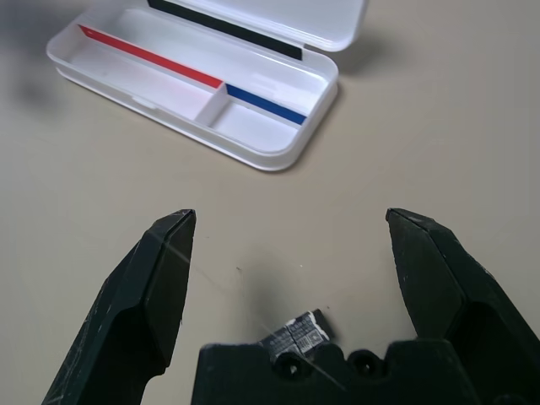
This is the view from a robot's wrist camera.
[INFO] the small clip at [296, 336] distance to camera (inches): 5.8
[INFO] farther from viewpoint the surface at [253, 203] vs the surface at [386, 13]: surface at [386, 13]
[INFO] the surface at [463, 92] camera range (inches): 8.3
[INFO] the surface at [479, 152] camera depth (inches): 7.5
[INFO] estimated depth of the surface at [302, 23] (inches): 8.4
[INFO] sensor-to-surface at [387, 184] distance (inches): 7.4
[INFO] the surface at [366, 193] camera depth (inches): 7.3
